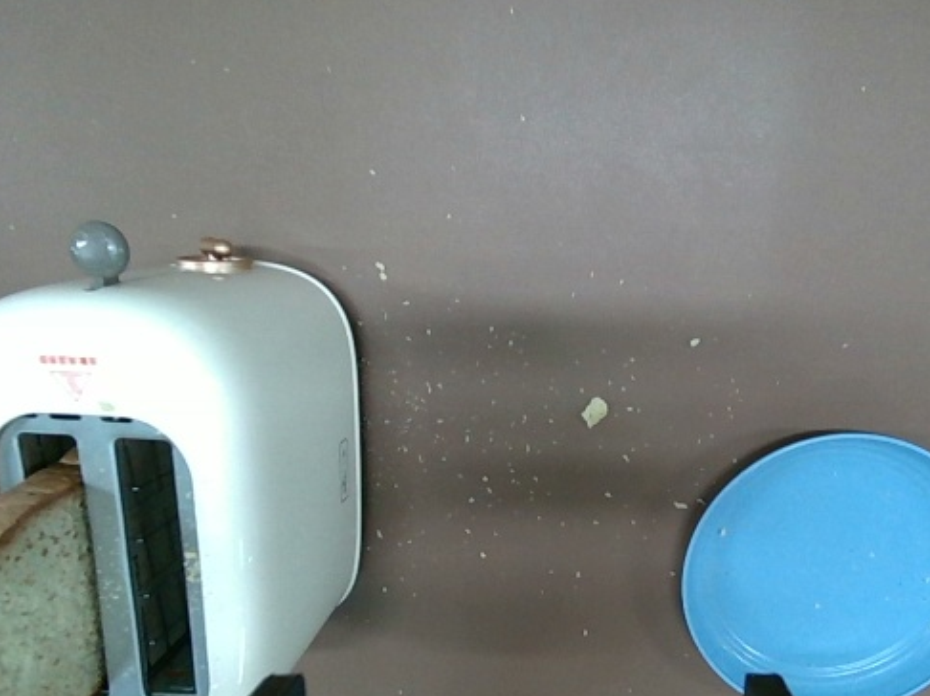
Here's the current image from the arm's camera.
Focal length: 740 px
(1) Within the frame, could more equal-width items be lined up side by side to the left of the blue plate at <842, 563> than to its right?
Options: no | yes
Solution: yes
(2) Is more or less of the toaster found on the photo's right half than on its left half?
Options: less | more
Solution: less
